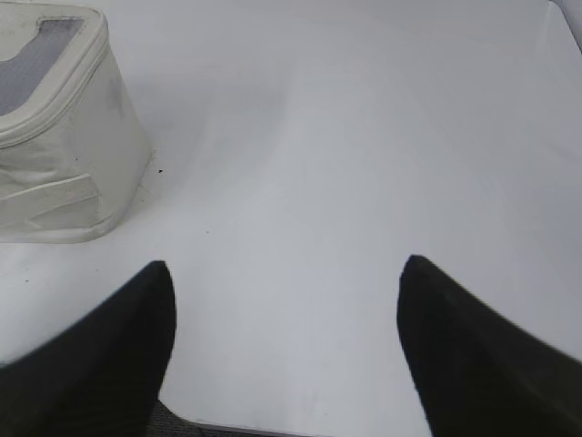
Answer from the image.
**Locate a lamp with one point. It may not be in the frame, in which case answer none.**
none

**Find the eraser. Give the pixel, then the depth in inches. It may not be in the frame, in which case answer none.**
none

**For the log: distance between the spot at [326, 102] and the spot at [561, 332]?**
12.4 inches.

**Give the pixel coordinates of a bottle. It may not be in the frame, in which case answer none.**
none

